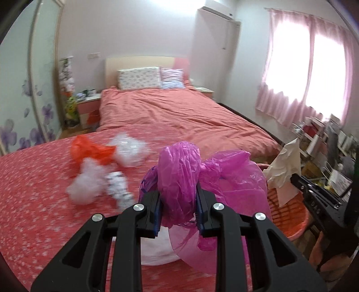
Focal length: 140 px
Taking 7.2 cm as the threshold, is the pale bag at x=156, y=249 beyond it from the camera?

yes

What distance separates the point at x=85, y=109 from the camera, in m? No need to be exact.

1.65 m from the camera.

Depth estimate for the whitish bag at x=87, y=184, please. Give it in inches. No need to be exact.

About 8 in from the camera.

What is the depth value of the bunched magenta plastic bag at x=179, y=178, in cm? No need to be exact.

The bunched magenta plastic bag at x=179, y=178 sits about 9 cm away.

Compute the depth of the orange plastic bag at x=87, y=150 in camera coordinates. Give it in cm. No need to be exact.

Roughly 28 cm from the viewpoint.

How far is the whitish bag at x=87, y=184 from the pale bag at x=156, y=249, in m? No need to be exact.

About 0.17 m apart.

